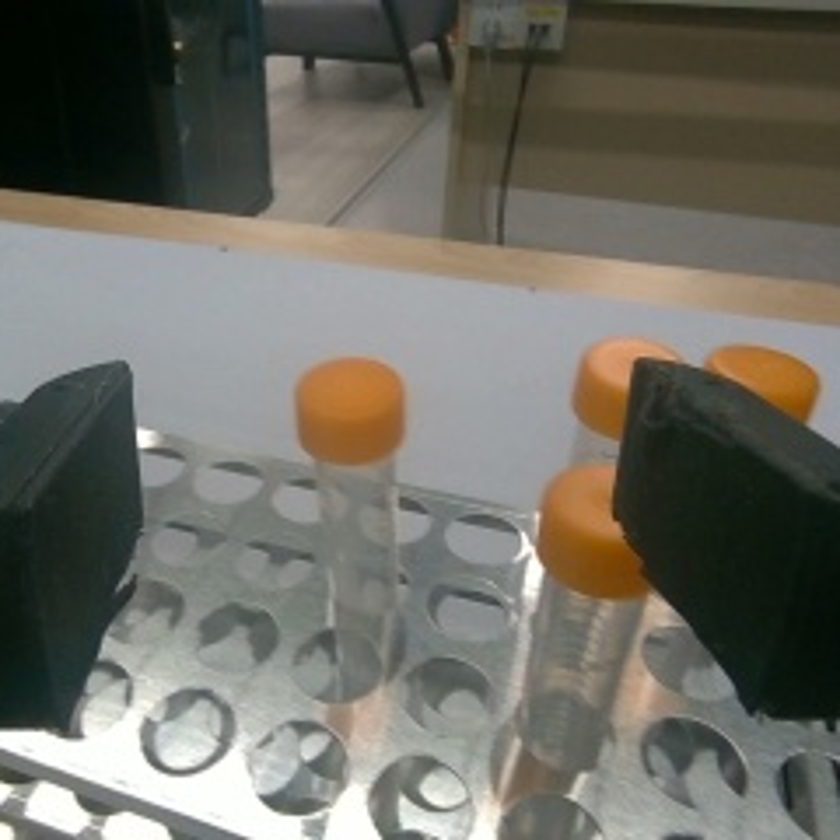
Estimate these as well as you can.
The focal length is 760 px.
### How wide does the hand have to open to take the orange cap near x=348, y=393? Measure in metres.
Around 0.019 metres.

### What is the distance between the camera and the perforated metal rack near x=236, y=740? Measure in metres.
Around 0.147 metres.

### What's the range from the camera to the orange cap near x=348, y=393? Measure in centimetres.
Around 14.1 centimetres.

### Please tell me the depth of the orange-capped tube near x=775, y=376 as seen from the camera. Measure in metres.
Around 0.145 metres.

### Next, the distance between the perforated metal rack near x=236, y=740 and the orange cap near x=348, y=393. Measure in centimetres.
Around 7.0 centimetres.

